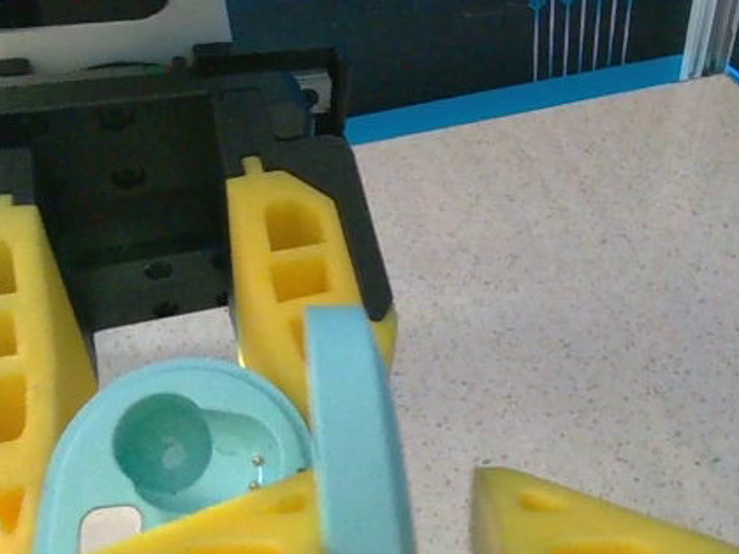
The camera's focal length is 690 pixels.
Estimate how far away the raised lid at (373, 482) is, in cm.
7.8
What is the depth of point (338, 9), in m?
0.719
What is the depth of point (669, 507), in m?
0.407
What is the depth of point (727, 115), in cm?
71.3
